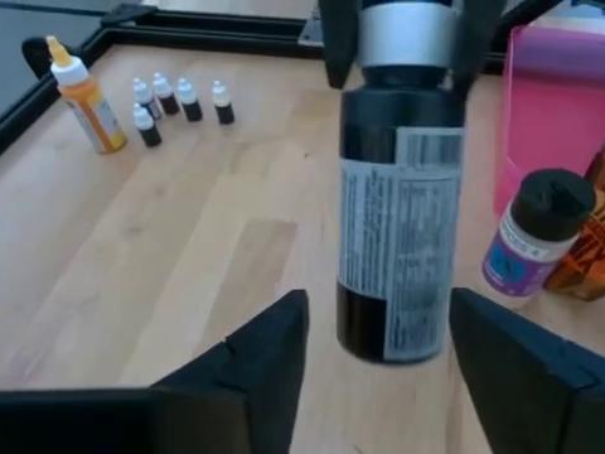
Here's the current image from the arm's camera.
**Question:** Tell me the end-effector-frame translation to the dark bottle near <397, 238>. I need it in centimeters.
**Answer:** right 0.5 cm, up 1.8 cm, forward 0.0 cm

